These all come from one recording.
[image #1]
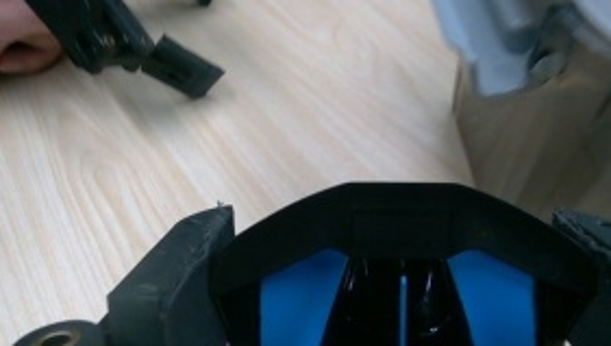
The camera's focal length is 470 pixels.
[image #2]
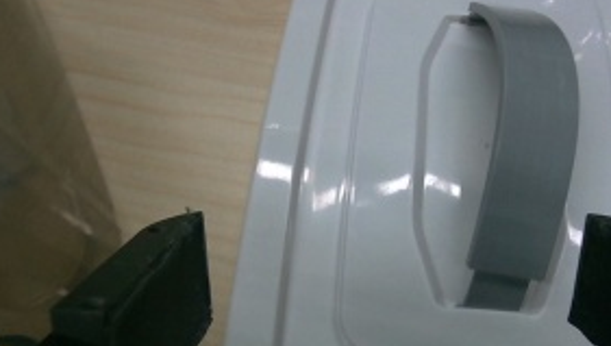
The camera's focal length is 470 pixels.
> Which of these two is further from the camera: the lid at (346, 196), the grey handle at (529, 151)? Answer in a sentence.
It's the lid.
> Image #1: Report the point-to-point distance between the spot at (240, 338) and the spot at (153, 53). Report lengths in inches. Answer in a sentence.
It's about 8.4 inches.
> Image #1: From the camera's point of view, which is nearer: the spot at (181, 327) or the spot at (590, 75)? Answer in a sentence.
The spot at (181, 327) is nearer.
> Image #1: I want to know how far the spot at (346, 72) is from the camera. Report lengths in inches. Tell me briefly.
11.9 inches, roughly.
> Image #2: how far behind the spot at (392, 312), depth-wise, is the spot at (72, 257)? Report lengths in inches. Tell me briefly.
Just about 1.4 inches.
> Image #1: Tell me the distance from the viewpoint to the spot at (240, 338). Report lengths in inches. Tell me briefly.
About 3.0 inches.
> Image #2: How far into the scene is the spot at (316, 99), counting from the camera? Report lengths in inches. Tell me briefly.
Somewhere near 7.7 inches.
